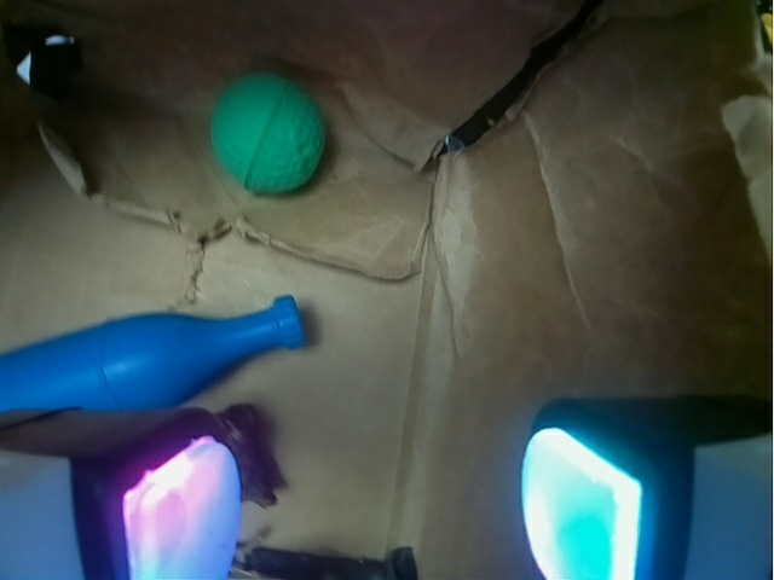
Query: Does the green ball at column 267, row 121 stretch wider than 4 inches?
[a] No
[b] Yes
Result: [a] No
Query: What's the camera depth reading for the green ball at column 267, row 121?
[a] 5 inches
[b] 10 inches
[c] 22 inches
[d] 45 inches
Result: [a] 5 inches
